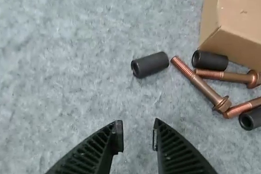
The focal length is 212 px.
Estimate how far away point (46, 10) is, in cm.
23.7
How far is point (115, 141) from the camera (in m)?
0.12
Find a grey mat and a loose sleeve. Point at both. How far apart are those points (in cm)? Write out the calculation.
Grey mat: pixel (58, 52), depth ≈ 21.9 cm
Loose sleeve: pixel (150, 64), depth ≈ 21.1 cm
Gap across the image ≈ 9.4 cm
Depth gap = 21.9 − 21.1 = 0.8 cm
Straight-line distance = √(gap across the image² + depth gap²) = √(9.4² + 0.8²) = 9.4 cm
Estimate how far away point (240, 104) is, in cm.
21.3
